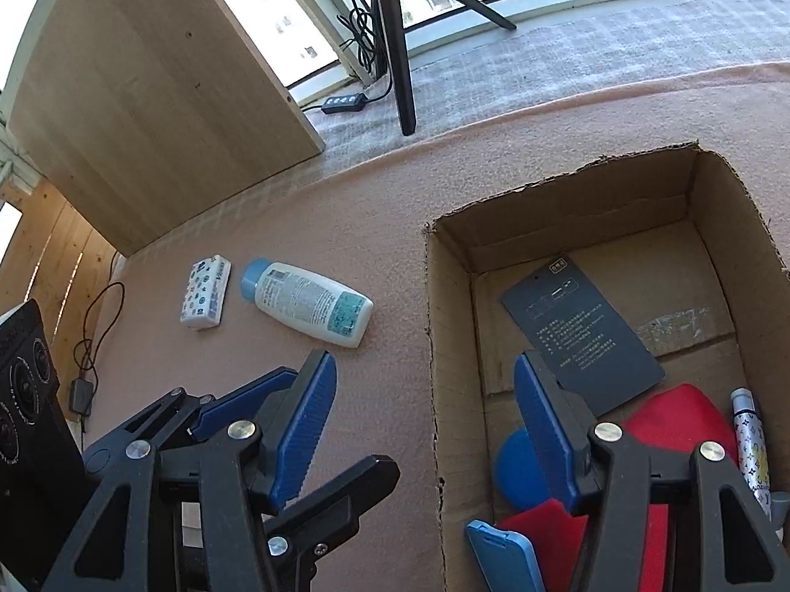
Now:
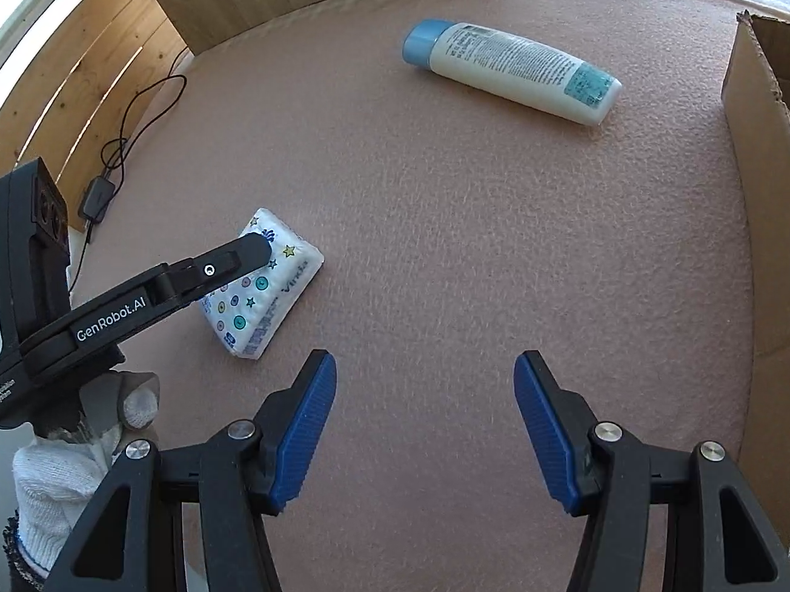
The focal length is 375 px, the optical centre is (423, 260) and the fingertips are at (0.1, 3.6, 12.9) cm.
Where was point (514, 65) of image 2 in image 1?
[297, 310]
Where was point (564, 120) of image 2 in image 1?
[337, 345]
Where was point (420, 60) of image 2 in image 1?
[252, 301]
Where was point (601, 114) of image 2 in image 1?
[356, 338]
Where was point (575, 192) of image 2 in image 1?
[350, 400]
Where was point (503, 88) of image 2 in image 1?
[297, 326]
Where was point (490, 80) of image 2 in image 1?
[289, 321]
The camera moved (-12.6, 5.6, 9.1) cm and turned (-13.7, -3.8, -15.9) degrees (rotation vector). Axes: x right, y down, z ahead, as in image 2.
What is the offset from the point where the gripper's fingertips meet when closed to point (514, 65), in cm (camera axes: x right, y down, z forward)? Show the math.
In image 1: (297, 310)
Lens distortion: too large to triangulate
Estimated depth ≈ 18.3 cm
Right of the camera ≈ 5.0 cm
Down from the camera ≈ -10.8 cm
From the fingertips = (right, down, depth) − fingertips = (5.0, -10.8, 18.3) − (0.1, 3.6, 12.9) = (4.9, -14.4, 5.4) cm
Is that point where the fingertips would close? no
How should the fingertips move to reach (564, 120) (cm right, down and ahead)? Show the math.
In image 1: (337, 345)
Lens distortion: too large to triangulate
Estimated depth ≈ 18.8 cm
Right of the camera ≈ 7.9 cm
Down from the camera ≈ -7.8 cm
From the fingertips = (right, down, depth) − fingertips = (7.9, -7.8, 18.8) − (0.1, 3.6, 12.9) = (7.8, -11.4, 5.9) cm
Is that point where the fingertips would close? no
